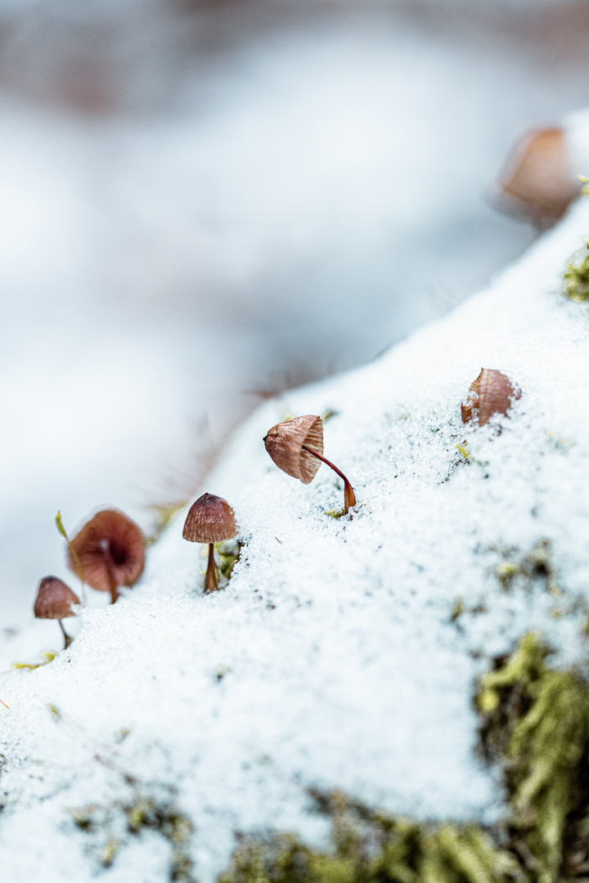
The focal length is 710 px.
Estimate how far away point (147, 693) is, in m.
0.134
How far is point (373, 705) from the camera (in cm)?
12.2
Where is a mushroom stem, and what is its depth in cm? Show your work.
Pixel: (338, 472)
Opposite edges: (304, 444), (355, 504)
Size in the image = √((355 - 304)² + (504 - 444)²) = 79 px
Actual size ≈ 1.7 cm
Distance = focal length · actual size / size in the image = 710 · 1.7 / 79 = 15.3 cm
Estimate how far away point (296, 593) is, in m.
0.139
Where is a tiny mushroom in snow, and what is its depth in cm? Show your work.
Pixel: (210, 530)
Opposite edges: (209, 494), (210, 591)
Size in the image = √((210 - 209)² + (591 - 494)²) = 97 px
Actual size ≈ 2.1 cm
Distance = focal length · actual size / size in the image = 710 · 2.1 / 97 = 15.4 cm
